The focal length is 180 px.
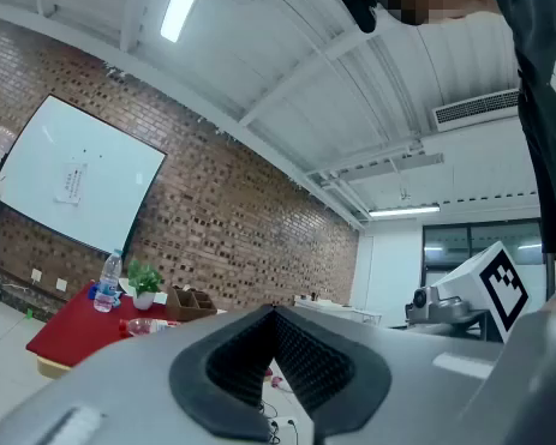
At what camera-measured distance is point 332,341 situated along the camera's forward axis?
7.3 cm

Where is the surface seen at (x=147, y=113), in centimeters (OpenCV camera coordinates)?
(-131.3, -110.2, 140.9)

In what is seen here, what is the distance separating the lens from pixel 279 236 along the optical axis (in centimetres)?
243.8

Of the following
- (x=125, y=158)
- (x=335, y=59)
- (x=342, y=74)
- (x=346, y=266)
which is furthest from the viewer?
(x=346, y=266)

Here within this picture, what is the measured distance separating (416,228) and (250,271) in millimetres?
3476

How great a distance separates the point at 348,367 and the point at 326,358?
0.037 feet

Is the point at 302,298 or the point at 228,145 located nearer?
the point at 228,145

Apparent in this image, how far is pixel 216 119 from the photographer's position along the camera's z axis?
1.918 metres

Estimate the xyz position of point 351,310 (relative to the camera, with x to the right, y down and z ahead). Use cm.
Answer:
(118.6, 141.9, 266.6)

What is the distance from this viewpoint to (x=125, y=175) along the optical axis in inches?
42.98

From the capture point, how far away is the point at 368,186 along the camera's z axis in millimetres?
3109

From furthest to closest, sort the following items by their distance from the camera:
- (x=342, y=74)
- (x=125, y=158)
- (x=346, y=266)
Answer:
1. (x=346, y=266)
2. (x=342, y=74)
3. (x=125, y=158)

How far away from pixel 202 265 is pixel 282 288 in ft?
3.868

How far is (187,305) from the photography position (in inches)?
30.71

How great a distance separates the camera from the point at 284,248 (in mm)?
2485

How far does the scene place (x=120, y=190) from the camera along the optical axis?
107.0 centimetres

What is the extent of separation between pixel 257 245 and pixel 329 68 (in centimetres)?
207.7

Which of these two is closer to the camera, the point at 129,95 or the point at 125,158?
the point at 125,158

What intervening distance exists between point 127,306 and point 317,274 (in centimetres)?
271.7

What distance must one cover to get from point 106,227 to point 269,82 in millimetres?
2077

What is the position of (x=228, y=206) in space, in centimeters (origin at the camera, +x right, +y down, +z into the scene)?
(-55.3, -17.6, 198.6)

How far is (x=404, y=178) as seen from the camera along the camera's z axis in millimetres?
2583

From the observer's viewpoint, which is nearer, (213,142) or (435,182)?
(213,142)
